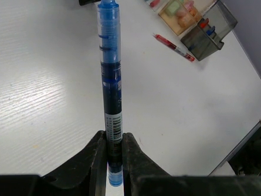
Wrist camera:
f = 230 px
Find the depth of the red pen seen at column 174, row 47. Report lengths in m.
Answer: 0.541
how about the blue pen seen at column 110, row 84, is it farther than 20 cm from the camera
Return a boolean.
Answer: False
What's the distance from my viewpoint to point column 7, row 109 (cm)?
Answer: 31.0
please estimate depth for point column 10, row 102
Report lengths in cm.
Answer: 31.6
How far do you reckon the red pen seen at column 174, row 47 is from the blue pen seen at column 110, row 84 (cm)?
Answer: 46.3
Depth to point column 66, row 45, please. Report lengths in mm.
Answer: 398
